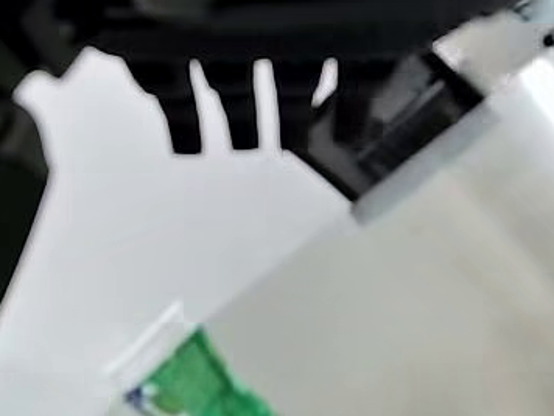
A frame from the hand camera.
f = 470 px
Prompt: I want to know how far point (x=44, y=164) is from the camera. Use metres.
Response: 0.072 metres

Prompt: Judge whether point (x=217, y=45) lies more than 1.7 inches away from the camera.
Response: yes

